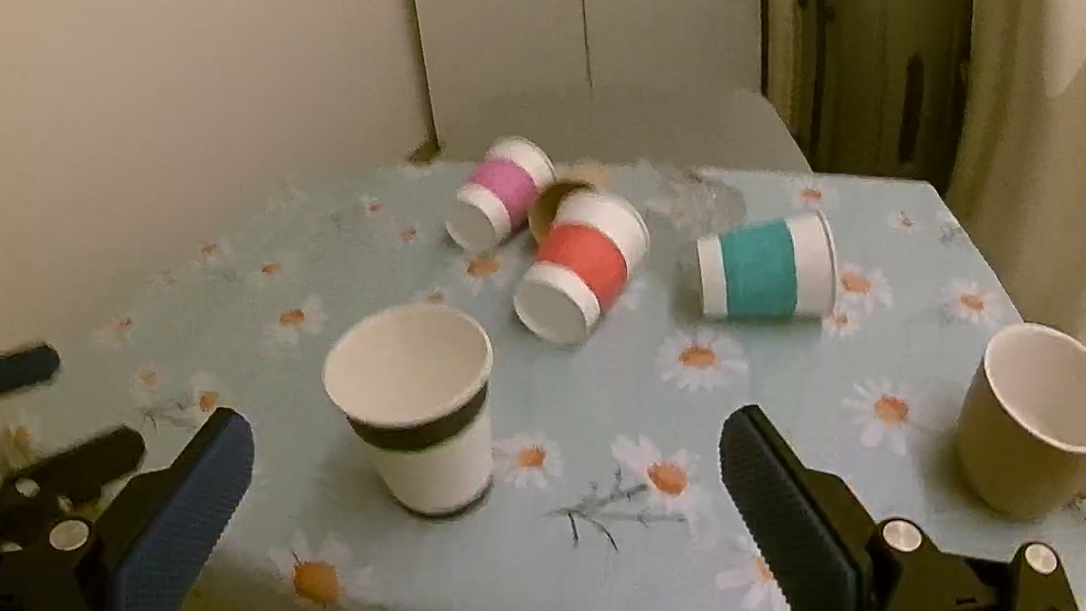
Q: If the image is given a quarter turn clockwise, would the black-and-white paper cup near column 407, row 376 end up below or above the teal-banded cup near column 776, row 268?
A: Above
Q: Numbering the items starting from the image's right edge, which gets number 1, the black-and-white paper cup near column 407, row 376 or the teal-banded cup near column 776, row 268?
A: The teal-banded cup
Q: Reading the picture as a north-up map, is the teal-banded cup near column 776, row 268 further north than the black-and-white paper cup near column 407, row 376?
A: Yes
